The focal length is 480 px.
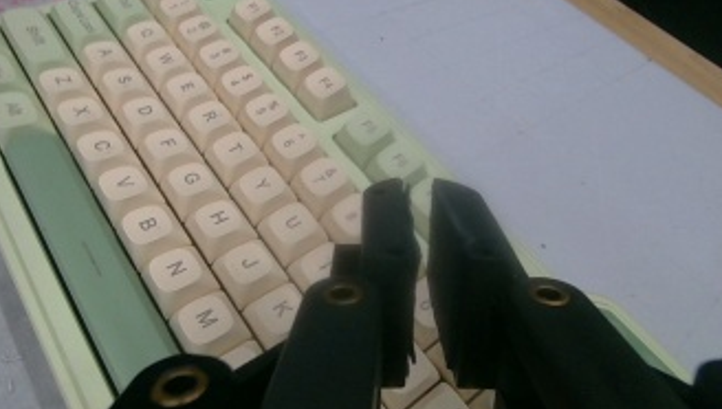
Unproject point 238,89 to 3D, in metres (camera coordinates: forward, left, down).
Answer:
(0.189, 0.048, -0.045)

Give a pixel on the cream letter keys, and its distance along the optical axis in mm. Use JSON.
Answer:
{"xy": [186, 174], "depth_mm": 164}

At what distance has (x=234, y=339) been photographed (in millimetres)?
135

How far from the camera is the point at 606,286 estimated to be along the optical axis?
0.20 m

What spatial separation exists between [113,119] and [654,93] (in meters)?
0.31

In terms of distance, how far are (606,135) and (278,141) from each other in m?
0.19

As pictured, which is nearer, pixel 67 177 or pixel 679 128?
pixel 67 177

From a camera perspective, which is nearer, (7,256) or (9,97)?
(7,256)

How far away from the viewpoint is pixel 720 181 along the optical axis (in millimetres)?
260

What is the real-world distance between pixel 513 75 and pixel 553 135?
0.166 feet

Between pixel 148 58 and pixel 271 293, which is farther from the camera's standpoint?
pixel 148 58

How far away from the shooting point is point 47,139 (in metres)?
0.17

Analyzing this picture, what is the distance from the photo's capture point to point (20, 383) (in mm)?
145

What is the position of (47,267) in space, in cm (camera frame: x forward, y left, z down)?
(14.6, 9.4, 1.9)

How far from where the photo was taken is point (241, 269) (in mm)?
147

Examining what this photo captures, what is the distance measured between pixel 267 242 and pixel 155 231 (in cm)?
3.4

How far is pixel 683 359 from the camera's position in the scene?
0.19 m

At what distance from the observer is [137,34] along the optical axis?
20.3cm
